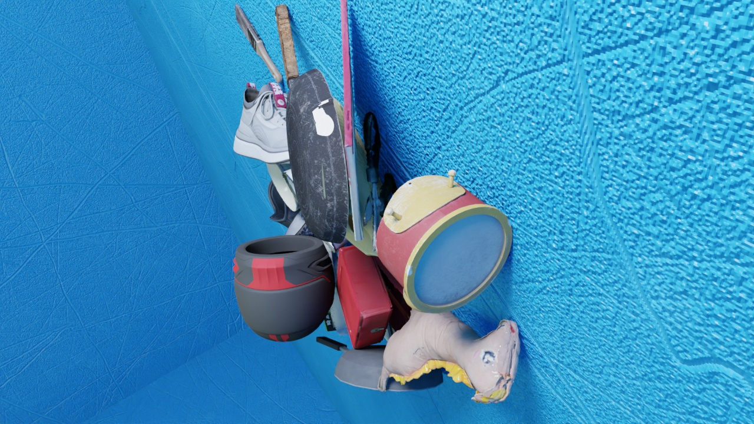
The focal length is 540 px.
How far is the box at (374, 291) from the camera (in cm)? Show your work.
Edges: (350, 245), (379, 342)
True size across the view ≈ 16.3 cm
Size in pixels = √((379 - 350)² + (342 - 245)²) = 101 px
Depth = focal length × true size / size in pixels = 540 × 16.3 / 101 = 87.1 cm
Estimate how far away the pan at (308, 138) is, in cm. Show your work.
Edges: (286, 7), (306, 225)
True size across the view ≈ 26.7 cm
Size in pixels = √((306 - 286)² + (225 - 7)²) = 219 px
Depth = focal length × true size / size in pixels = 540 × 26.7 / 219 = 65.8 cm
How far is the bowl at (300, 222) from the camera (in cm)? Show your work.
Edges: (285, 171), (345, 244)
True size across the view ≈ 15.2 cm
Size in pixels = √((345 - 285)² + (244 - 171)²) = 94 px
Depth = focal length × true size / size in pixels = 540 × 15.2 / 94 = 87.3 cm
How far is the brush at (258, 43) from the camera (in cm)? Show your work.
Edges: (234, 6), (281, 82)
True size across the view ≈ 15.1 cm
Size in pixels = √((281 - 234)² + (82 - 6)²) = 89 px
Depth = focal length × true size / size in pixels = 540 × 15.1 / 89 = 91.6 cm
